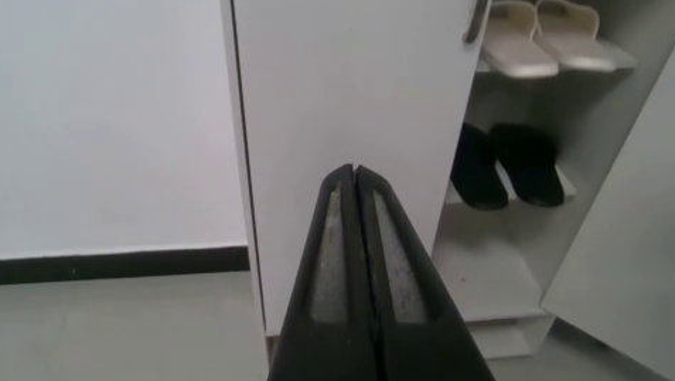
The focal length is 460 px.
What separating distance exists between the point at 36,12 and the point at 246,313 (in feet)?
2.19

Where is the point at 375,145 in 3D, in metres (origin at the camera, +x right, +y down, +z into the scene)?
(0.045, -0.054, 0.563)

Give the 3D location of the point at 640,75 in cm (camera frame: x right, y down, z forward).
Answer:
(40.3, -15.3, 63.8)

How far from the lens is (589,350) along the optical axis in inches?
39.34

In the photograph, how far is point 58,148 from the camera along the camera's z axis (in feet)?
2.71

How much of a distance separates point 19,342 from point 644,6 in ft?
4.02

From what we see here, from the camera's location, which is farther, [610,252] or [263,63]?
[610,252]

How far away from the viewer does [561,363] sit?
971 mm

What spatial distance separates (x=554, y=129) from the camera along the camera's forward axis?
83.0cm

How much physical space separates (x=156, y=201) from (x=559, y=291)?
775 millimetres

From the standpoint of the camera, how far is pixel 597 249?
2.436ft

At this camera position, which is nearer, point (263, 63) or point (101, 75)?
point (263, 63)

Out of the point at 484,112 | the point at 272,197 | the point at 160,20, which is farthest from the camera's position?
the point at 484,112

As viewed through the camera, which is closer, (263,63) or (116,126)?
(263,63)

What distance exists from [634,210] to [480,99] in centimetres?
32.8

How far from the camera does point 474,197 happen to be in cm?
72.3

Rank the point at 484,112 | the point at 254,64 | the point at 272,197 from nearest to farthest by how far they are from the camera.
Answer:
1. the point at 254,64
2. the point at 272,197
3. the point at 484,112

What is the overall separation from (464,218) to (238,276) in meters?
0.52

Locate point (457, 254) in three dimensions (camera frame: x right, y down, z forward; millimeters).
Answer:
(244, 130, 955)

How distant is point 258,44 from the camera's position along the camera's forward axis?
1.509 feet

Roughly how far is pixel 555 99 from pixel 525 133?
0.240ft

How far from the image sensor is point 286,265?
66.3 cm

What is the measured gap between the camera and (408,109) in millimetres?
540
